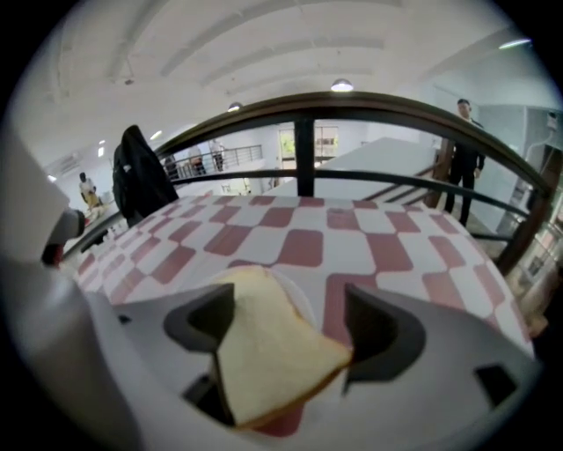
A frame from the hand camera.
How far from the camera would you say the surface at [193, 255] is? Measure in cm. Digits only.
20.0
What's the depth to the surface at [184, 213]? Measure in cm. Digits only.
35.3
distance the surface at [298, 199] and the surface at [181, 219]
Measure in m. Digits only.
0.334
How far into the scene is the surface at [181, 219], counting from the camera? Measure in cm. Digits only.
31.9
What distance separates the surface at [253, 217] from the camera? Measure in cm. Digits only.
29.2
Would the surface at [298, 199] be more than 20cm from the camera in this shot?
Yes
